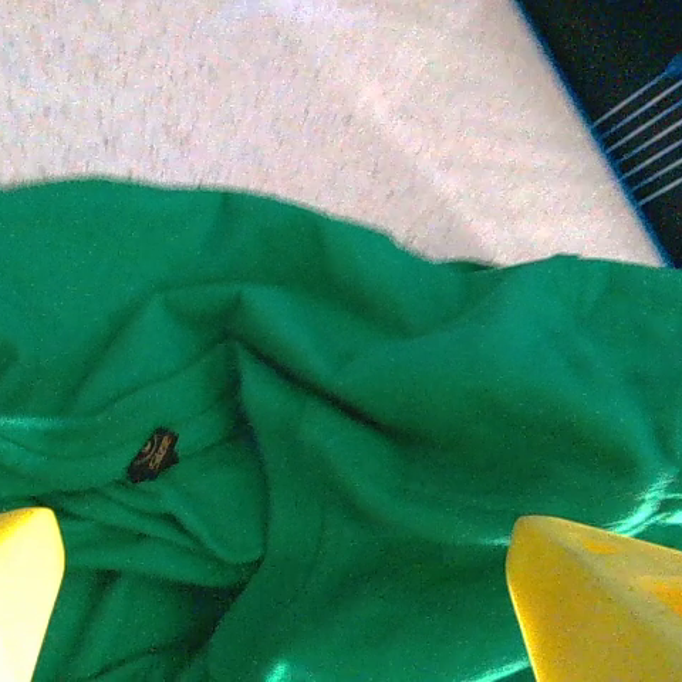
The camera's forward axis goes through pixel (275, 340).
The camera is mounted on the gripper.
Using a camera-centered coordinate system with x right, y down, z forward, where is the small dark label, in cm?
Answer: -3.7, 3.6, 17.2
